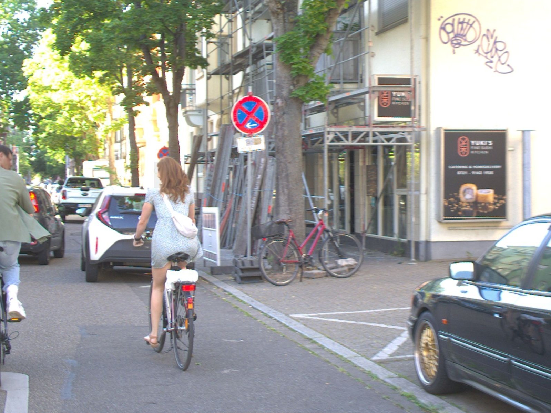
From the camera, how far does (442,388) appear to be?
8530 mm

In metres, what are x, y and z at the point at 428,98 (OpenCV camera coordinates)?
(2.67, -1.87, 20.63)

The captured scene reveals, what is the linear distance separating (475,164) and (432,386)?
38.6 ft

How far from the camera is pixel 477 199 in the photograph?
20.2 meters

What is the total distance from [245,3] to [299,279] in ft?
68.5

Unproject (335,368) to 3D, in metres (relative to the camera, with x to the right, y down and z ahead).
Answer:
(0.52, 1.39, 10.19)

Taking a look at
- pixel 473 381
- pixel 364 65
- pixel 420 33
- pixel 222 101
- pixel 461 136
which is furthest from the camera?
pixel 222 101

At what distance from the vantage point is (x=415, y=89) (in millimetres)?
19998

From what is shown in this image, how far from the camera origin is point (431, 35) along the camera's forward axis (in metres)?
20.4

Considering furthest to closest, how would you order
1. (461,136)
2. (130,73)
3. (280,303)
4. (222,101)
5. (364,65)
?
(130,73) > (222,101) > (364,65) > (461,136) > (280,303)

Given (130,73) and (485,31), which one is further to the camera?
(130,73)

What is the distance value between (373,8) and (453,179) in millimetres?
4417

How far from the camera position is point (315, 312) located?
47.5ft

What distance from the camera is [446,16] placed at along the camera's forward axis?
20.3m

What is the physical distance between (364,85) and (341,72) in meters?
1.92

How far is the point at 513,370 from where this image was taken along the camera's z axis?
7.16 metres

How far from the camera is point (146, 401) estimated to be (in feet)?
28.1

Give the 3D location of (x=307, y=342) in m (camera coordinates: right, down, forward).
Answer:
(0.32, 1.36, 11.84)

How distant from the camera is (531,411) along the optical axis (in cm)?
698

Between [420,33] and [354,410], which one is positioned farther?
[420,33]

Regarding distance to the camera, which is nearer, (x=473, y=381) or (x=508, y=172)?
(x=473, y=381)

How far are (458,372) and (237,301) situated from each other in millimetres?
7949

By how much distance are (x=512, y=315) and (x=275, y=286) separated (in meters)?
10.7
